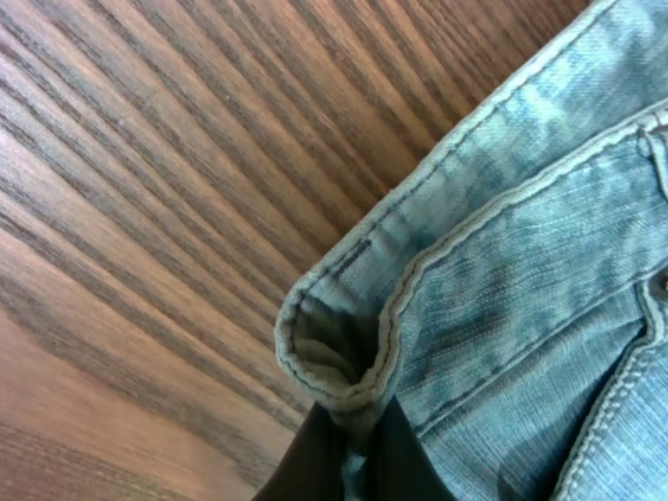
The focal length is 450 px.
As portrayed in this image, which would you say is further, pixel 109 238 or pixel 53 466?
pixel 53 466

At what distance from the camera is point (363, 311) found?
0.107 meters

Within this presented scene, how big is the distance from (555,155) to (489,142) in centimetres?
1.8

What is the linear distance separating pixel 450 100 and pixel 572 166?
0.112ft

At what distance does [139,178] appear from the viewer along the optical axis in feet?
0.340

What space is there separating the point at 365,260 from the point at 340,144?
2.8 centimetres

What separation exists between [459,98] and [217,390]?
0.341 ft

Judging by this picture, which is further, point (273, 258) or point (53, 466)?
point (53, 466)

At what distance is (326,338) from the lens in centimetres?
10.6

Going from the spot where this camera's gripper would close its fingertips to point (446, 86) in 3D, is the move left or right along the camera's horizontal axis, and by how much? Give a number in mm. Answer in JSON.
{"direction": "right", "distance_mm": 21}

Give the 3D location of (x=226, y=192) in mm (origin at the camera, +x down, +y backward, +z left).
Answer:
(-13, -107, 25)

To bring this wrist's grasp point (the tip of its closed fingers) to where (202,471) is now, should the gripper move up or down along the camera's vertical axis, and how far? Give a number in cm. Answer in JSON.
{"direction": "down", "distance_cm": 3.8}

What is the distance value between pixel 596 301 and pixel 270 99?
0.102 metres

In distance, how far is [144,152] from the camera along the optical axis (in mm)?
101

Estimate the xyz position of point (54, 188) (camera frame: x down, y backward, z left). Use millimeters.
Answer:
(-14, -103, 61)

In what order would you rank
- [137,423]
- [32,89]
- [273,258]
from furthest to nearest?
[137,423], [273,258], [32,89]

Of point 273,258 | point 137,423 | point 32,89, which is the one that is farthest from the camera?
point 137,423

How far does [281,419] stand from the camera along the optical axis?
0.468 ft

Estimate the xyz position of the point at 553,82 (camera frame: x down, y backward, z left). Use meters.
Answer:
(-0.038, -0.099, -0.050)

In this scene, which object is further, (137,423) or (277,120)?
(137,423)

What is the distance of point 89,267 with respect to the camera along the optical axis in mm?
112

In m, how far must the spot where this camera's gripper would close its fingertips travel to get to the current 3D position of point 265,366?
0.045

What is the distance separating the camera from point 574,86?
10.0 cm

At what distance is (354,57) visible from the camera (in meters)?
0.096

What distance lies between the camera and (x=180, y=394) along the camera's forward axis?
0.134 metres

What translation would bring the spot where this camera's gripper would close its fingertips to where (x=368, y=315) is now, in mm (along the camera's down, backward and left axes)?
(-19, -12, -3)

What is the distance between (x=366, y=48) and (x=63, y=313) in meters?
0.098
